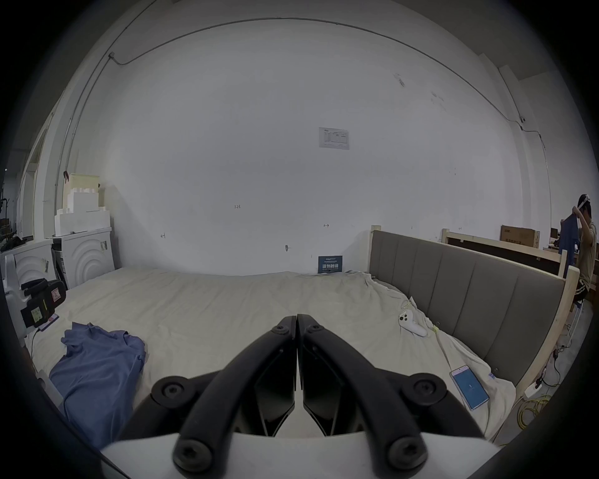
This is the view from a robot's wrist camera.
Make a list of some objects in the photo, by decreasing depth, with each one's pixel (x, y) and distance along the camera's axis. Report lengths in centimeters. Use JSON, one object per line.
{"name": "dark blue sign", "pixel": [332, 264], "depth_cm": 124.0}
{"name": "white paper notice", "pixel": [329, 138], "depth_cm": 111.6}
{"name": "white game controller", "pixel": [406, 320], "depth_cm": 51.6}

